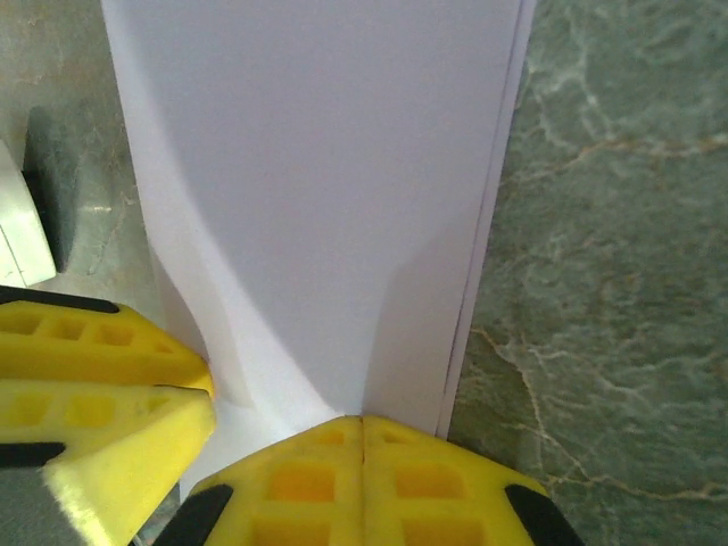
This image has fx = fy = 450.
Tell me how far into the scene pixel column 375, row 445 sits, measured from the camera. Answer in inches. 3.0 in
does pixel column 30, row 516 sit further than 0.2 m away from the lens No
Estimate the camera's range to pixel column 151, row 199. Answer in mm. 139 mm
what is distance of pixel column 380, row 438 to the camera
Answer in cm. 7.8 cm
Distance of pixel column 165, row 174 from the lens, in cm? 12.7 cm
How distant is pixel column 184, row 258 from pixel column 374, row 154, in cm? 8.1 cm
